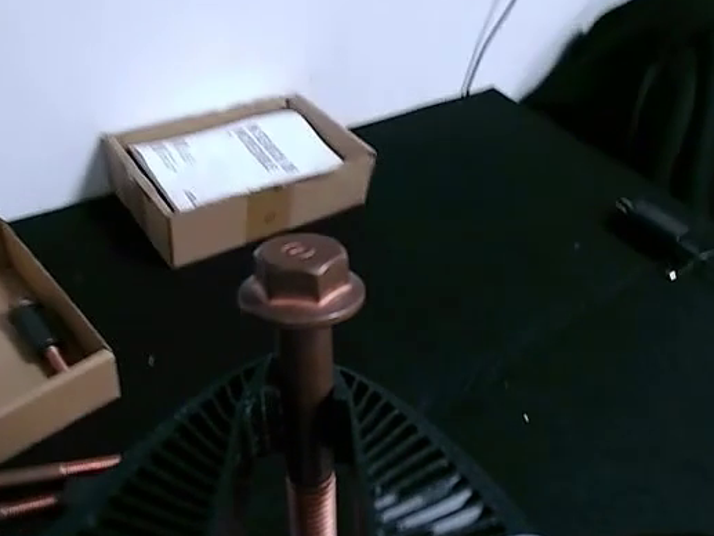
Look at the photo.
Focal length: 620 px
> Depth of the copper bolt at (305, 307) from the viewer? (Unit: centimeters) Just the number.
11
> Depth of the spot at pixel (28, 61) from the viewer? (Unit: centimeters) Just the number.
39
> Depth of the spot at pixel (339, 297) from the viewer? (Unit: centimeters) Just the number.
11
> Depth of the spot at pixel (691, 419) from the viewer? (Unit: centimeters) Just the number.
41
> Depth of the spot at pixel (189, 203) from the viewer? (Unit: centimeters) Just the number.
43
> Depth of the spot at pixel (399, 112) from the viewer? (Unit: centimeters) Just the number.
65
